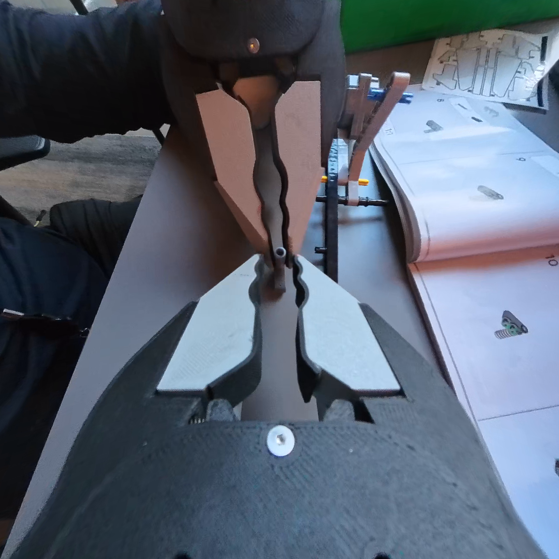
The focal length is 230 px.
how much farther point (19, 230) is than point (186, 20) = 7 inches
